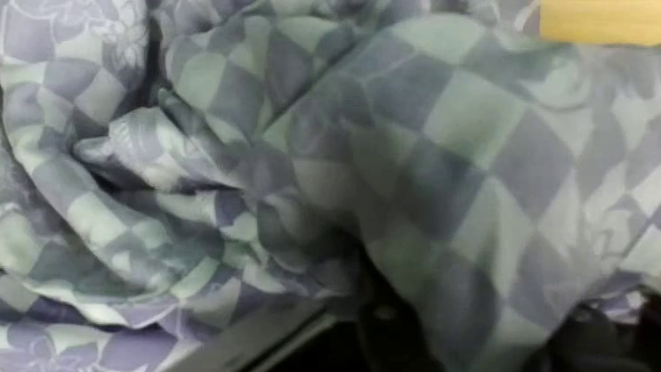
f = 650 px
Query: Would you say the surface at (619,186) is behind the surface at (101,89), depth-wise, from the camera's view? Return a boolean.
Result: false
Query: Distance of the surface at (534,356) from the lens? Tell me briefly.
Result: Somewhere near 0.109 m.
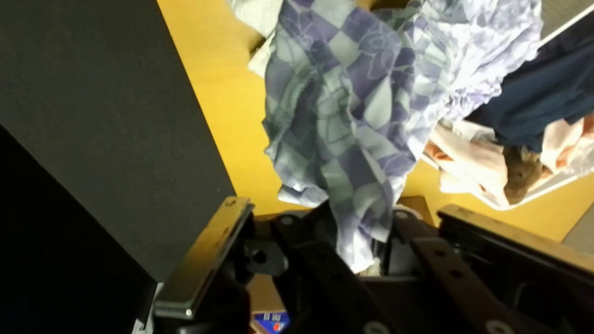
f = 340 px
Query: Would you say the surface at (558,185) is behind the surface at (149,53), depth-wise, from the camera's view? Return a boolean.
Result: false
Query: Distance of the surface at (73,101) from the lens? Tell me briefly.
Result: Somewhere near 1.668 m.
